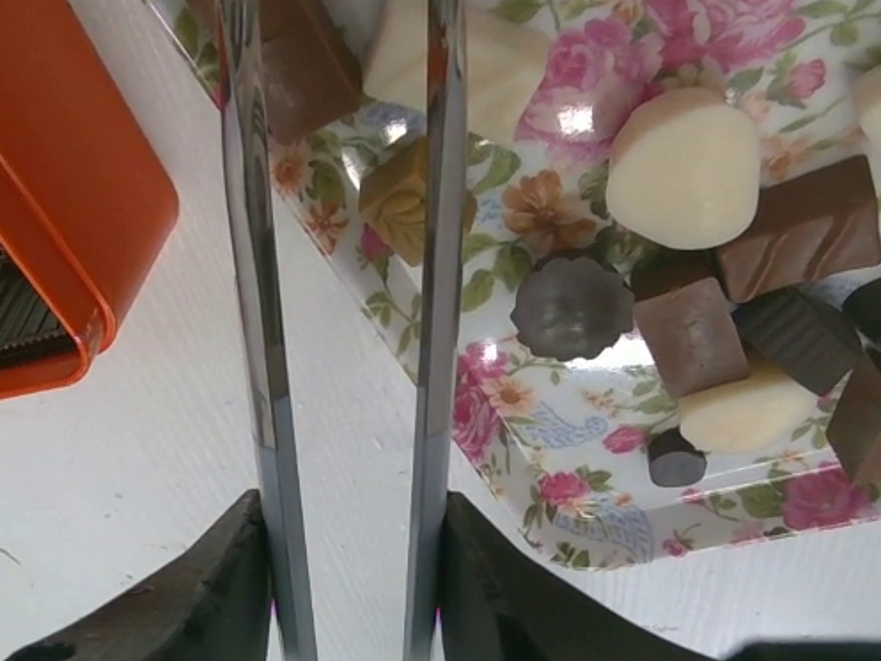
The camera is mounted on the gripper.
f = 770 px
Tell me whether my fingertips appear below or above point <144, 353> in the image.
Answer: below
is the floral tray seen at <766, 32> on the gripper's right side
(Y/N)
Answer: Y
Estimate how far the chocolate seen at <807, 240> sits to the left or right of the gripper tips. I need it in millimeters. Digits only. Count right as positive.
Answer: 100
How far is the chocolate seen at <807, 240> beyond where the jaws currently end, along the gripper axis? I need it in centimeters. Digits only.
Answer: 5.3
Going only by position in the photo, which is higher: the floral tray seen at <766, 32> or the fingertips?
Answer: the floral tray seen at <766, 32>
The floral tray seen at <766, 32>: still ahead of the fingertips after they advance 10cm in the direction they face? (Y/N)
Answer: N
